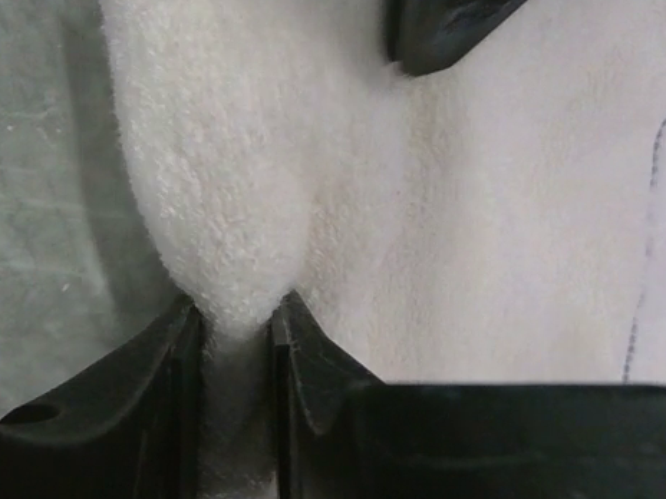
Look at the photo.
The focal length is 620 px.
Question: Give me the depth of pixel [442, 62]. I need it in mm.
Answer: About 131mm.

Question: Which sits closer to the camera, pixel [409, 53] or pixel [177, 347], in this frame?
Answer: Pixel [177, 347].

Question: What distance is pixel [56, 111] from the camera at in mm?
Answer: About 130mm.

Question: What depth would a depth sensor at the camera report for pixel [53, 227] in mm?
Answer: About 136mm.

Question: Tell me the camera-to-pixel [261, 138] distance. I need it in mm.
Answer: About 138mm.

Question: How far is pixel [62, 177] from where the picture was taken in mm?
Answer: About 134mm.

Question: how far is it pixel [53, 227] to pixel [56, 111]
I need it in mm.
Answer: About 26mm.

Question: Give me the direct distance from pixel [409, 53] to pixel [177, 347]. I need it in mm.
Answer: About 73mm.

